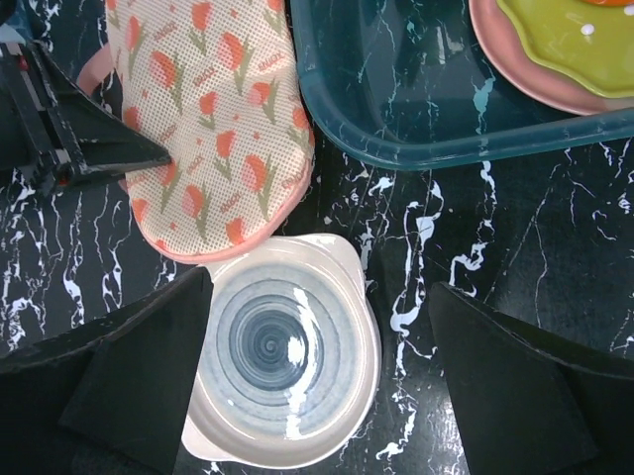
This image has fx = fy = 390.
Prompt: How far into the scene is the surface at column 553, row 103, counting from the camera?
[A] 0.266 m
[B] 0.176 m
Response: A

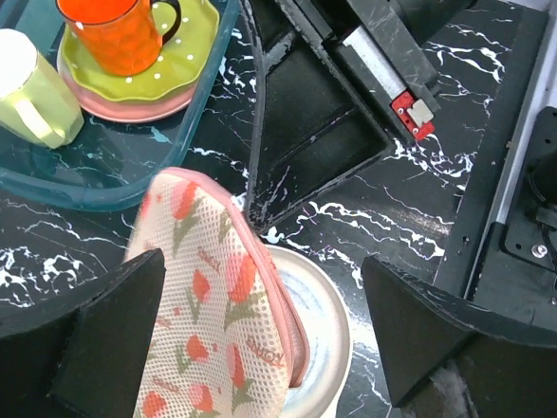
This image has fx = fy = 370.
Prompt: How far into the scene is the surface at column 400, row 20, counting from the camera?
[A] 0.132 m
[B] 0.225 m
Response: A

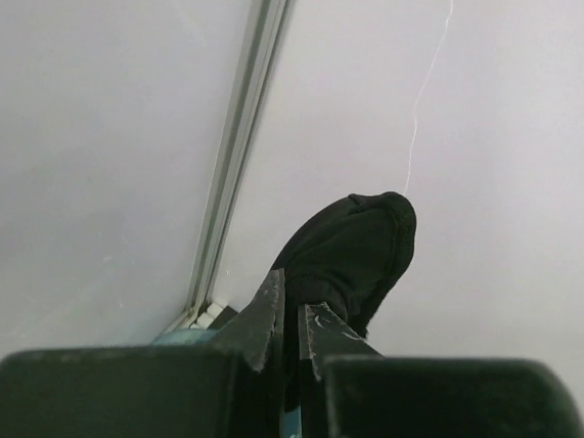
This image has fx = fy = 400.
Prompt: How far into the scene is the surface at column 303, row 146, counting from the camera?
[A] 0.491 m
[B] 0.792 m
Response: A

